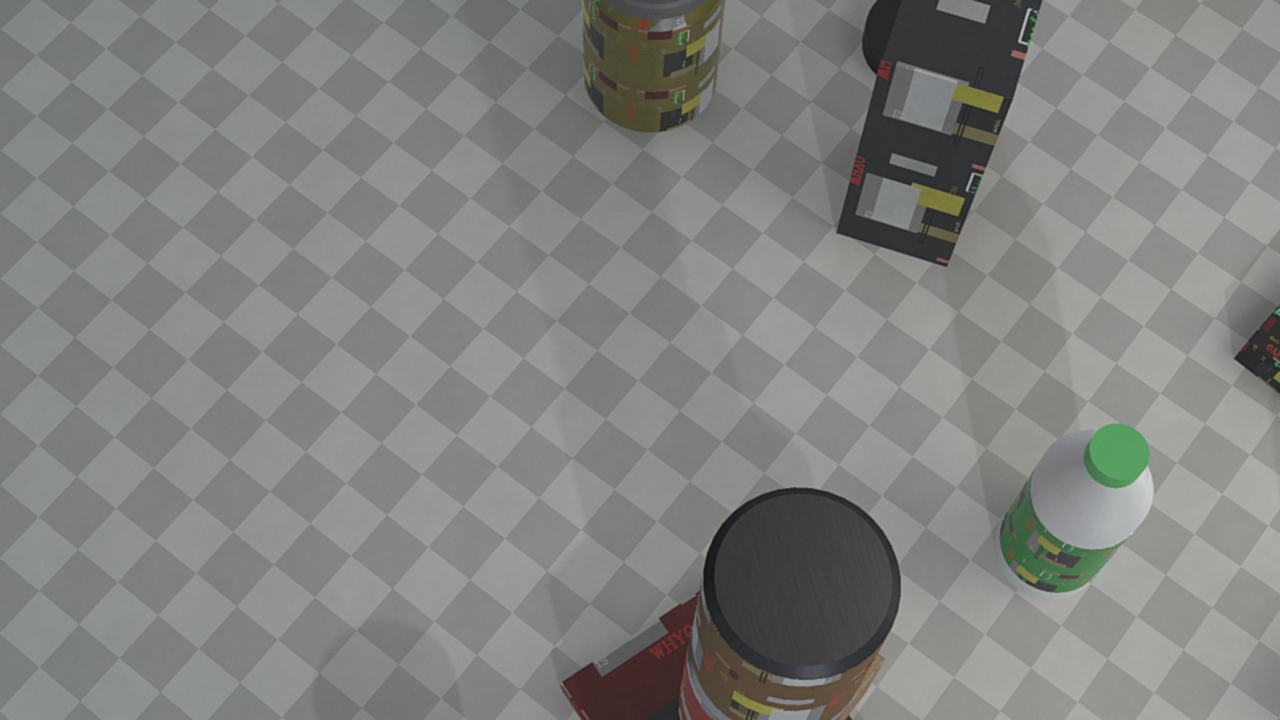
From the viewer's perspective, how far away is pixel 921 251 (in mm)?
1168

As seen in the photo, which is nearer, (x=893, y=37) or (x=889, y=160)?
(x=893, y=37)

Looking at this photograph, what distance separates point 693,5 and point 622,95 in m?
0.099

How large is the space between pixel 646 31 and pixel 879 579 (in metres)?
0.475

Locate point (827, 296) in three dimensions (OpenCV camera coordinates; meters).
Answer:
(0.114, -0.039, 1.168)

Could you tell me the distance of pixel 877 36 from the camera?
1.217 metres

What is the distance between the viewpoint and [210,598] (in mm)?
1089

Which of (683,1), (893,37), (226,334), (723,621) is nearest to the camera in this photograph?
(723,621)

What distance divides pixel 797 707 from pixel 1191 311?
532 millimetres

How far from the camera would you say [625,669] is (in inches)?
41.82

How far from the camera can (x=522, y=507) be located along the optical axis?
1.113m

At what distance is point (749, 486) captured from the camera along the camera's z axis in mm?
1121

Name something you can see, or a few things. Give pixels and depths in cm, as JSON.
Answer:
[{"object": "box", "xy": [935, 121], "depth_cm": 103.1}]

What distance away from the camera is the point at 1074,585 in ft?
3.521

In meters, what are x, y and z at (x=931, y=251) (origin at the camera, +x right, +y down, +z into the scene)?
(0.177, -0.066, 1.164)

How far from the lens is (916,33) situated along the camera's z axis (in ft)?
3.285

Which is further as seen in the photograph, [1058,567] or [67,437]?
[67,437]

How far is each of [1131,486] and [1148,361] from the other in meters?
0.203
